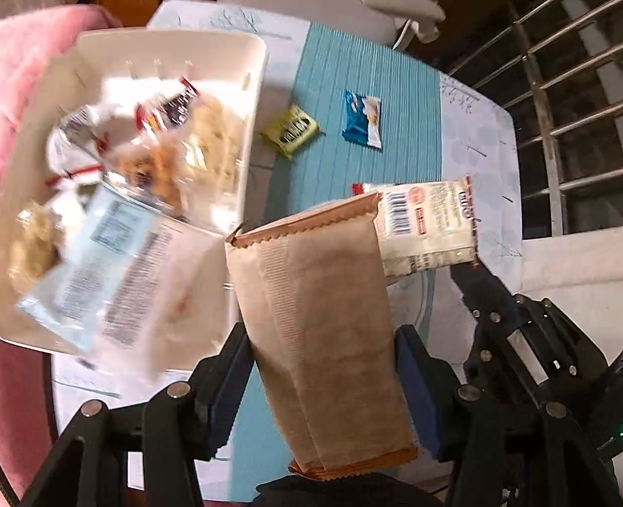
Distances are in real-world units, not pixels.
The estimated distance from the point at (343,176) to the point at (183,64) is 23cm.
From the viewpoint of this photo, the point at (207,496) is 27cm away.
From where the picture was taken, the point at (112,252) is about 21cm away.
The range from the camera to the point at (420,58) is 87cm.
Between the point at (203,99) and the point at (343,176), the nearer to the camera turns out to be the point at (203,99).
The camera is separated from the point at (380,379) by 11cm.
From the lens, the point at (183,64) is about 28cm away.
The straight-line distance between the point at (203,99) and the point at (207,496) is 45cm.
